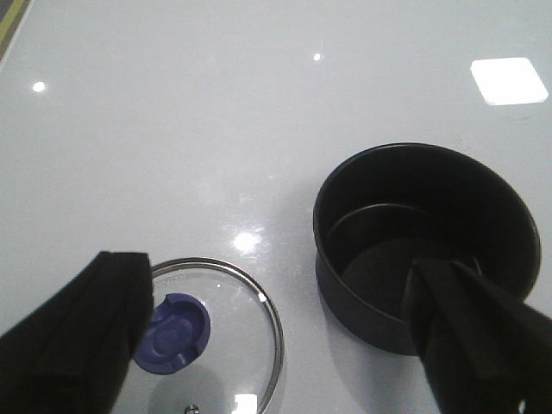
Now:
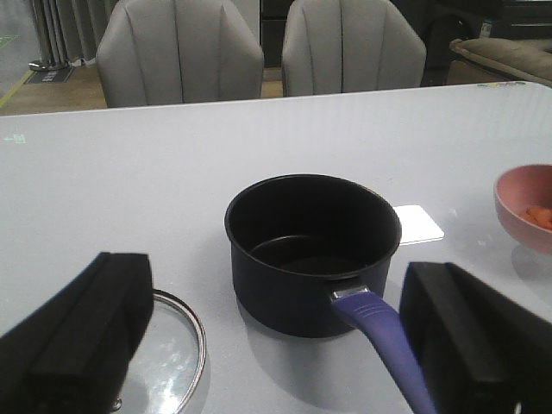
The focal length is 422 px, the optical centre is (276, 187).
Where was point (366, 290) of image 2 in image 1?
hidden
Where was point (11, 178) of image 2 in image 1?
[81, 89]
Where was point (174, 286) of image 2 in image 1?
[253, 260]
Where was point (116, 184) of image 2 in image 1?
[189, 105]
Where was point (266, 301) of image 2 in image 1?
[352, 317]
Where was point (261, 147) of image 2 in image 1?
[356, 56]
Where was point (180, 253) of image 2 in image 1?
[258, 213]
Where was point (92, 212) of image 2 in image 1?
[166, 145]
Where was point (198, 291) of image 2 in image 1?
[277, 269]
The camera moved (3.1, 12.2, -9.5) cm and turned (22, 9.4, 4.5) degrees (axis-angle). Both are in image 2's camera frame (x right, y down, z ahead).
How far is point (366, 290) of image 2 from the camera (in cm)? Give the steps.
Same point in image 1: hidden, so can't triangulate
Depth by eye ≈ 34.9 cm
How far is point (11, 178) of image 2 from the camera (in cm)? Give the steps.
Same point in image 1: (81, 89)
Lens distortion: small
Without the rotation = (81, 89) rotated by (-22, -9.4, -4.5) degrees = (-11, 272)
Parallax in y = 272 − 178 = 94 px
Pixels from centre = 272 − 187 = 85 px
Depth = (focal length × move down − pixels from centre × move ahead) / parallax = (422 × 12.2 − 85 × (-9.5)) / 94 = (5148.4 − (-807.5)) / 94 = 5955.9 / 94 = 63.4 cm
